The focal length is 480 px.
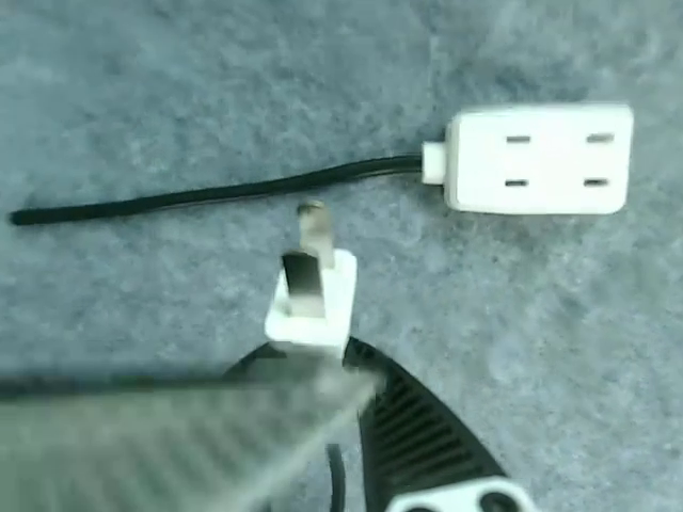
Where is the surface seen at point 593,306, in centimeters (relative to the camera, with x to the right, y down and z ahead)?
(8.0, 1.7, 16.1)

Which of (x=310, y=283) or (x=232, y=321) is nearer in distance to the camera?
(x=310, y=283)

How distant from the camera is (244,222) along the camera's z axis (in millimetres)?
156

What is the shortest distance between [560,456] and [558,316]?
52 millimetres

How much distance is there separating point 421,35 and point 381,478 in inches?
4.79

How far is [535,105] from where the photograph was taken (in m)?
0.134

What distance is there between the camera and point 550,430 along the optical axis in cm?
17.0

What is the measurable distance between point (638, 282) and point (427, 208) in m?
0.075

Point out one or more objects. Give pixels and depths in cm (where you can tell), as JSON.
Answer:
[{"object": "white two-prong plug", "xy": [312, 291], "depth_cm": 8.6}, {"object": "black cable", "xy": [215, 196]}, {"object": "white outlet block", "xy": [539, 159], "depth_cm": 13.5}]

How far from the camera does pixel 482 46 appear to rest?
14.5cm

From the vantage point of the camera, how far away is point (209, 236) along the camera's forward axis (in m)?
0.157

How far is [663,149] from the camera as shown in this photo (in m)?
0.152

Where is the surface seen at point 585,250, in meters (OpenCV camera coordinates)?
(0.076, -0.002, 0.157)

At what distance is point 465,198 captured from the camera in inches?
5.42

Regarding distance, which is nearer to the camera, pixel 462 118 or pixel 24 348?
pixel 462 118

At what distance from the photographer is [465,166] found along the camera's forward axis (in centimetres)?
13.6

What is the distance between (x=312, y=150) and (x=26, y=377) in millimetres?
126

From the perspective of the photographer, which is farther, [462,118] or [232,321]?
[232,321]
